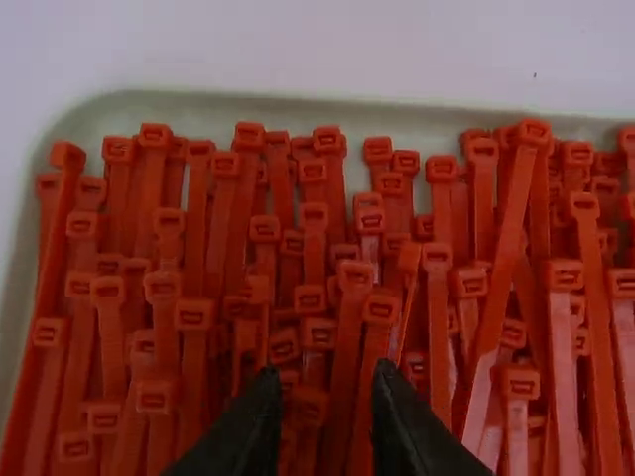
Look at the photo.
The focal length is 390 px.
In this photo, of pixel (613, 118) and pixel (483, 412), the more distant one is pixel (613, 118).
As far as I can tell, pixel (589, 220) is 11.5 cm from the camera.
Measured from the camera, pixel (484, 295) is 10.9 cm away.
The Euclidean distance from pixel (208, 381) to pixel (483, 412) measures 7.4 cm.
The camera is separated from pixel (465, 314) by 10.8 cm.
The camera depth at pixel (208, 381) is 10.1 cm.
